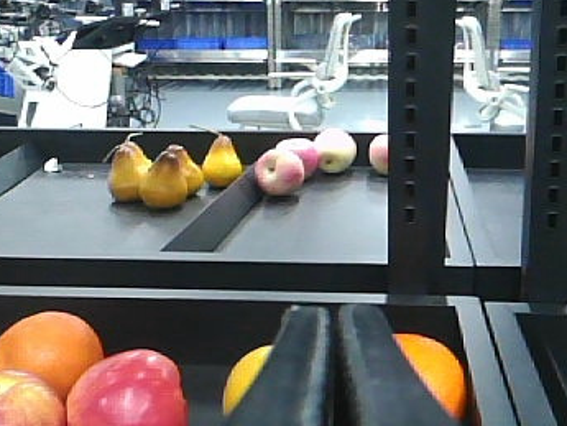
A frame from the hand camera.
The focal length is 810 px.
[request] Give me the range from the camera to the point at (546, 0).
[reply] Around 27 inches
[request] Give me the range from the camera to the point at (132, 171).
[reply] Around 52 inches
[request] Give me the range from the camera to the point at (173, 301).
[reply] Around 31 inches
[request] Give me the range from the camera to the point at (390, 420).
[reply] Around 3 inches
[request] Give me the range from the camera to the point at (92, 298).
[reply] Around 32 inches
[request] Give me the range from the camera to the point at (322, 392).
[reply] Around 4 inches
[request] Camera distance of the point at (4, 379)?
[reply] Around 24 inches
